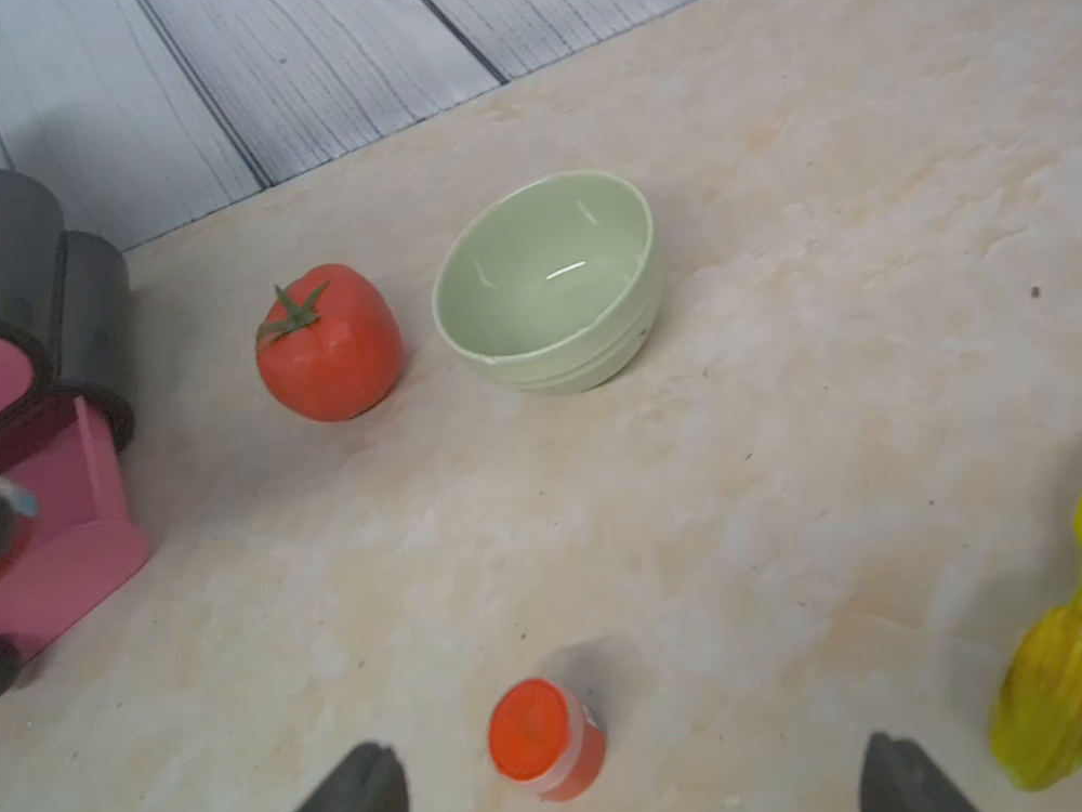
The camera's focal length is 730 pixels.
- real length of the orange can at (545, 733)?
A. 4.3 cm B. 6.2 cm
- A
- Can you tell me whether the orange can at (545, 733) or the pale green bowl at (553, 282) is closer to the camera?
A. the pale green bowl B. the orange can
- B
